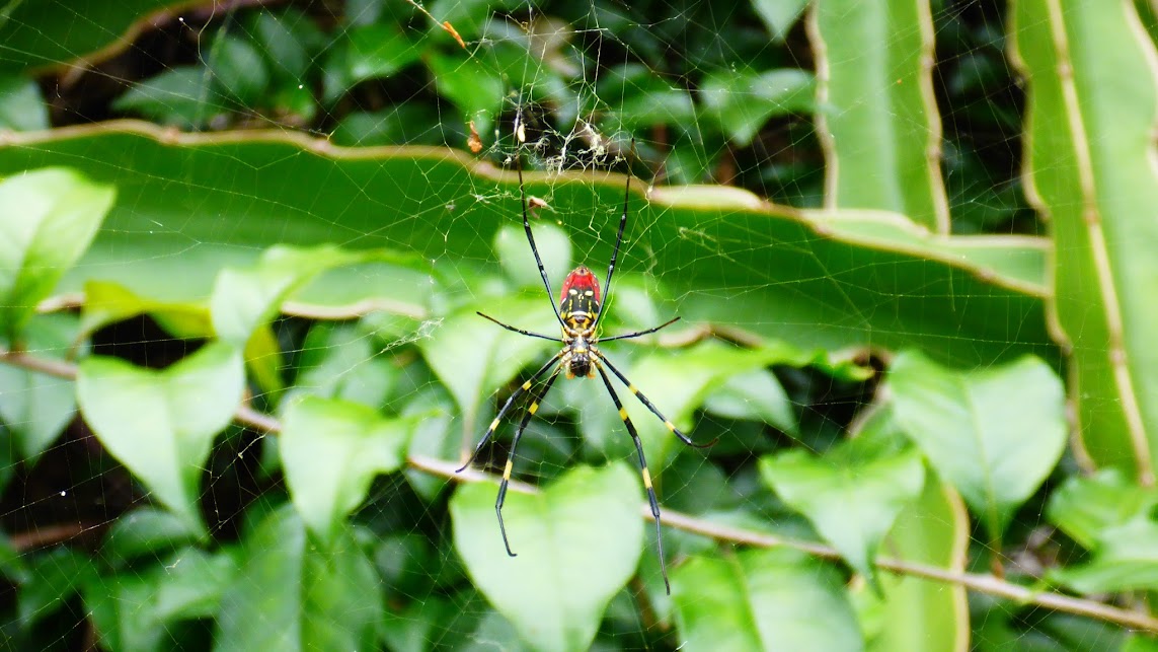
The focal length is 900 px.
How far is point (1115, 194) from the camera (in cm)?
16.5
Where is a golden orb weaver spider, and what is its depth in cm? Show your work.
Position in the image: (581, 359)
Edge pixels: (518, 120), (667, 592)
Span in pixels = √((667 − 518)² + (592 − 120)²) = 495 px
Actual span ≈ 9.6 cm
Distance from the camera = focal length × actual span ÷ span in pixels = 900 × 9.6 ÷ 495 = 17.5 cm
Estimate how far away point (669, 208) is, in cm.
16.0
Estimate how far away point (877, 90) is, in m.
0.180
